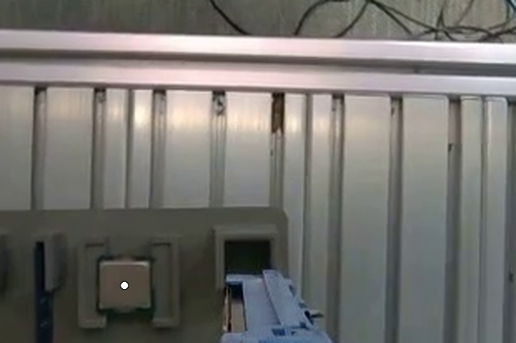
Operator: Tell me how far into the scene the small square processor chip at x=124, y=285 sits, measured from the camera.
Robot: 42.0 centimetres
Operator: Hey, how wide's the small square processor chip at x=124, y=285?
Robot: 3.3 centimetres
